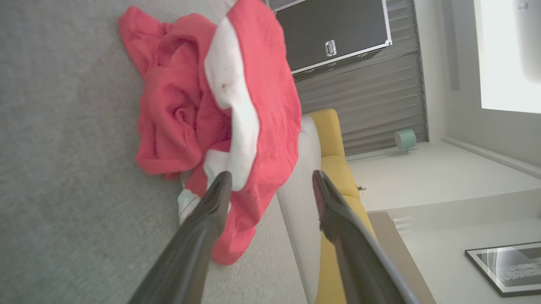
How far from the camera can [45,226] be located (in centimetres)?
9.1

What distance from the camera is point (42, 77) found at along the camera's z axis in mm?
103

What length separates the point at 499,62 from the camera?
5.087 ft

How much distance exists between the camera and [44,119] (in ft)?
0.335

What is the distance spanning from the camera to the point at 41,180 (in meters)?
0.097

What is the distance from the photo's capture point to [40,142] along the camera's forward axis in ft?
0.329
